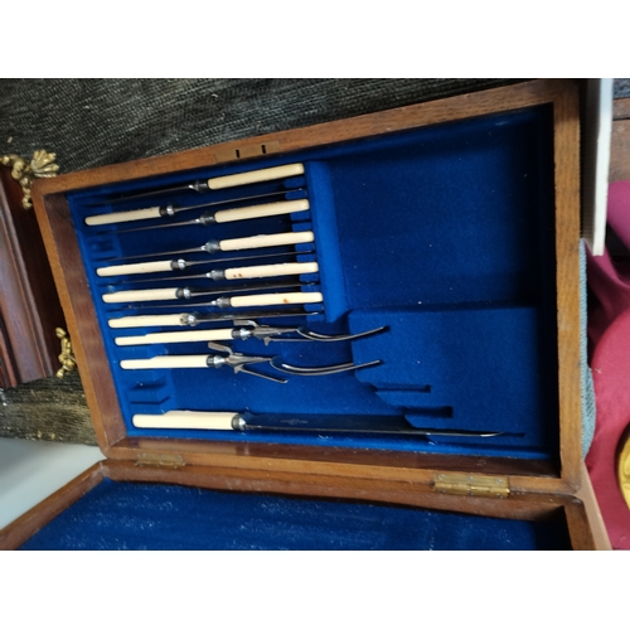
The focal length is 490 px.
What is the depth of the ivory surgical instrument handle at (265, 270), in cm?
59.3
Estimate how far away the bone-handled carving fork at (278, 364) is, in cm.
67.9
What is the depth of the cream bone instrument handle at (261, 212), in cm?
58.1
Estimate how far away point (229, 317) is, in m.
0.673
